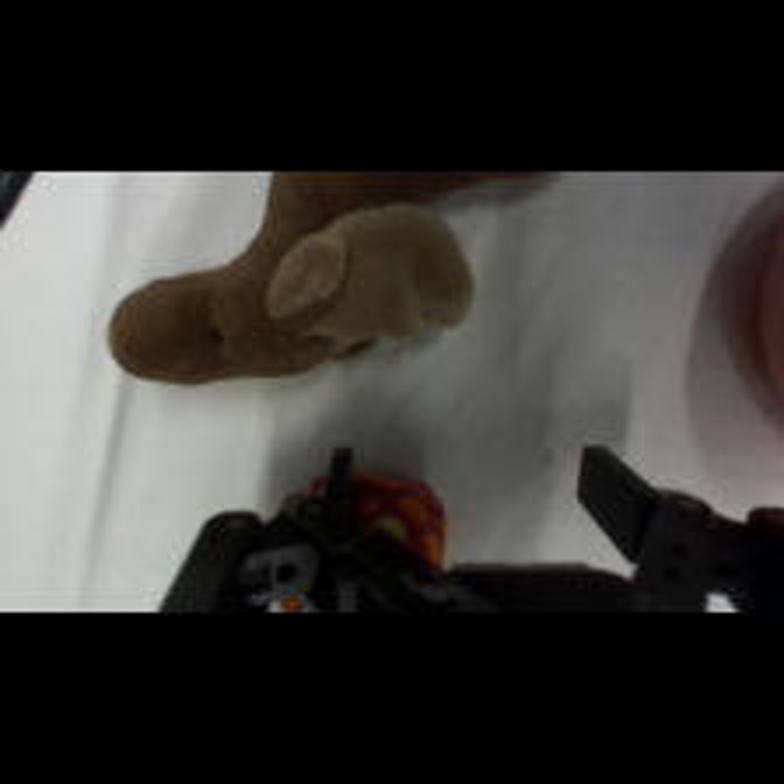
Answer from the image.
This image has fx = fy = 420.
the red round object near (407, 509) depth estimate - 0.15 m
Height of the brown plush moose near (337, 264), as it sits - 0.06 m
